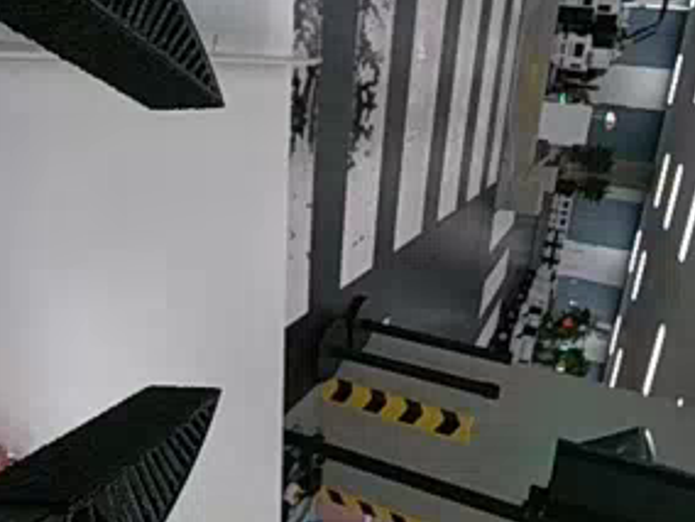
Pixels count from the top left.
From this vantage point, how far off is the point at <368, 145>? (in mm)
It's 2709 millimetres away.
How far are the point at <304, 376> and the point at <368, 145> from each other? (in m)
Close to 1.188 metres.
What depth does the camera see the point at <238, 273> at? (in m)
It's about 0.632 metres away.
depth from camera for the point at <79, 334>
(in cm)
About 45.7 centimetres from the camera.
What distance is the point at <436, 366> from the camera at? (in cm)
Depth: 319.0 centimetres.
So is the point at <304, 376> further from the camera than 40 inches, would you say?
yes
